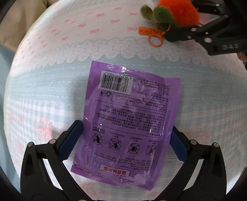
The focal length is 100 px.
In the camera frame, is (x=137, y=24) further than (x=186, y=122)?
Yes

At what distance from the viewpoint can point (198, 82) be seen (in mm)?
99

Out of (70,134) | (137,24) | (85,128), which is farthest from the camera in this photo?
(137,24)

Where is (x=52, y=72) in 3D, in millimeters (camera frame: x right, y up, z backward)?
(-121, 40, -126)

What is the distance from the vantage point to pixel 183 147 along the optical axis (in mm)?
62

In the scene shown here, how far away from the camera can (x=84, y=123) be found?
0.337 feet

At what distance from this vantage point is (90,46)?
0.405 feet

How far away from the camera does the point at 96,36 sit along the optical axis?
12.6cm

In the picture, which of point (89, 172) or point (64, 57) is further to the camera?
point (64, 57)

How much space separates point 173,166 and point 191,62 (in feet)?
0.47

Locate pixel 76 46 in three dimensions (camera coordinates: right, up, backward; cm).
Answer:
(-7.8, 8.2, -12.8)

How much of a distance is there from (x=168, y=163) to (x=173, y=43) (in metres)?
0.17

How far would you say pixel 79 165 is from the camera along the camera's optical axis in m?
0.09

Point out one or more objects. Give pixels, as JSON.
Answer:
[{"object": "flat purple packet", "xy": [129, 124]}, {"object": "pom-pom", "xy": [179, 12]}]

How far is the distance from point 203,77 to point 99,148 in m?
0.17

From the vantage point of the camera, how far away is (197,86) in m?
0.10

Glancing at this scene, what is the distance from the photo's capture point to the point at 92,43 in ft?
0.41

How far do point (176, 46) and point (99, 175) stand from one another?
20.4cm
